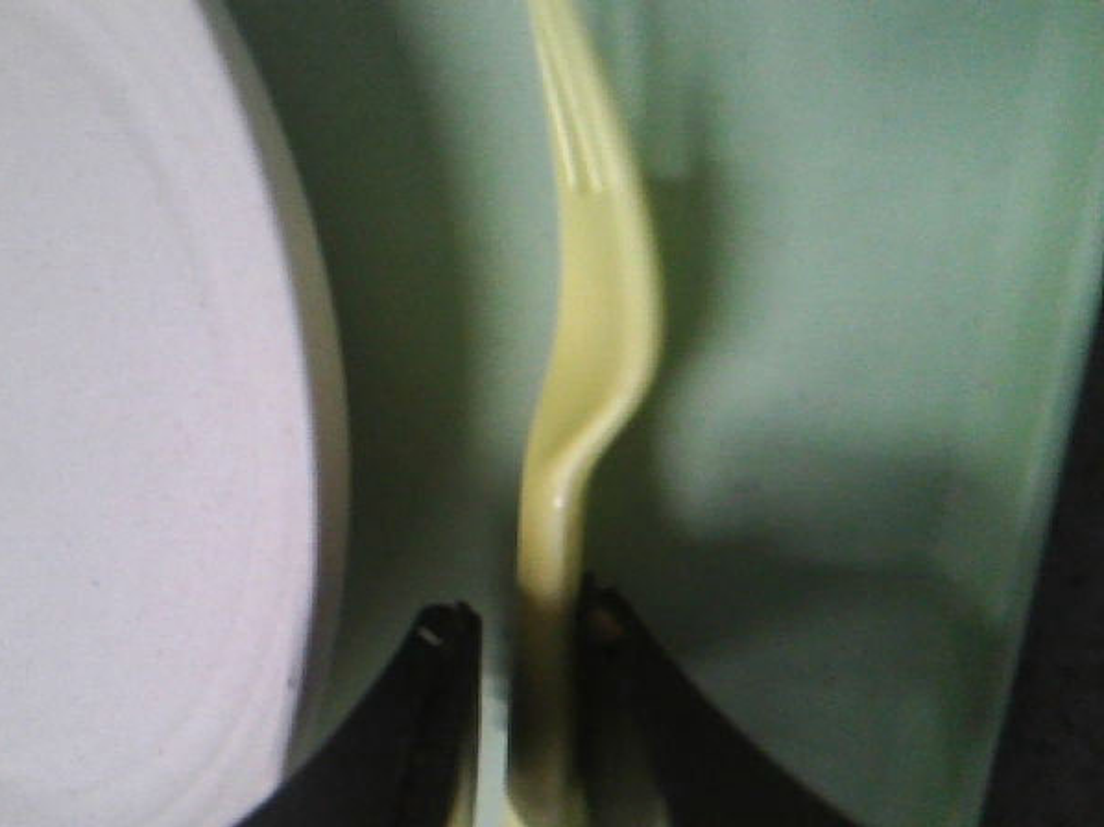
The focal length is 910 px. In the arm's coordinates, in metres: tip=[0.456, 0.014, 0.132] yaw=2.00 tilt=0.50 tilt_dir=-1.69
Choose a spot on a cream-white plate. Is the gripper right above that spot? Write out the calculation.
Cream-white plate: at (133, 423)
Where the gripper would land: (530, 671)
Offset right in the image ≈ -0.075 m
Offset up in the image ≈ 0.029 m
Image right, in the arm's axes = (cos(yaw), sin(yaw)) = (cos(2.00), sin(2.00)) = (-0.416, 0.909)
Image up, in the arm's axes = (-sin(yaw), cos(yaw)) = (-0.909, -0.416)
Move = offset right × image right + offset up × image up = -0.075 × (-0.416, 0.909) + 0.029 × (-0.909, -0.416) = (0.005, -0.080) m
Target = tip + move = (0.456, 0.014) + (0.005, -0.080) = (0.461, -0.066) m
Length of the move = √(0.005² + (-0.080)²) = 0.080 m
Lined up (within 0.02 m)? 0.080 ≥ 0.02, so no
